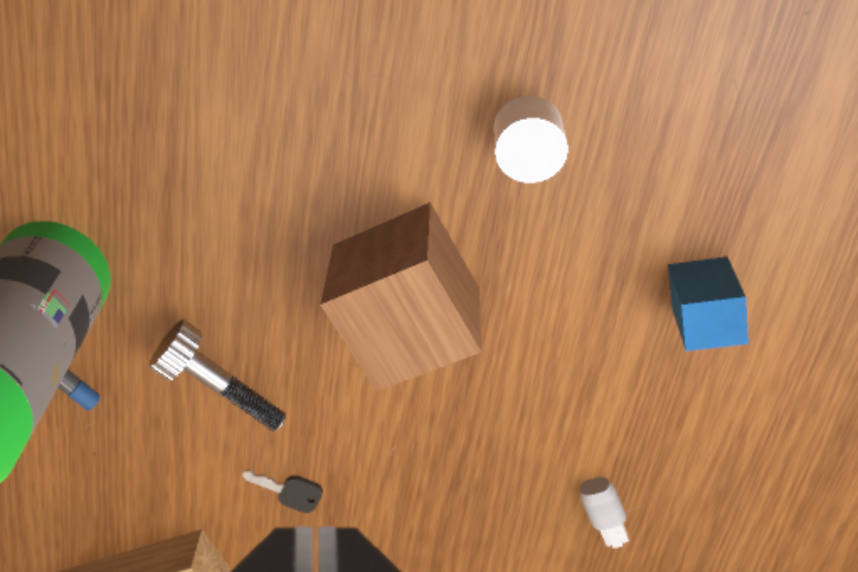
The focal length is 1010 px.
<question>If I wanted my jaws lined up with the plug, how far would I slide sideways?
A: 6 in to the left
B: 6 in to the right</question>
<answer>B: 6 in to the right</answer>
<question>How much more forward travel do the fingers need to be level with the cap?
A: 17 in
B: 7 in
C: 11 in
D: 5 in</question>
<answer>C: 11 in</answer>
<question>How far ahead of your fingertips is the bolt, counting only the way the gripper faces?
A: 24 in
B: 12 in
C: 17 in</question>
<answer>B: 12 in</answer>
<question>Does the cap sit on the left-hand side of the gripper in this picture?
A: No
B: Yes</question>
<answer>A: No</answer>
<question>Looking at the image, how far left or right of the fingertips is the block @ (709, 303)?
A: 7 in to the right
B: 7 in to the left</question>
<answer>A: 7 in to the right</answer>
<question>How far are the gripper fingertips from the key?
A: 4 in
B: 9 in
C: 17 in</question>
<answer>C: 17 in</answer>
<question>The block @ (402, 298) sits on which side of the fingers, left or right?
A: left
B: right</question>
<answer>B: right</answer>
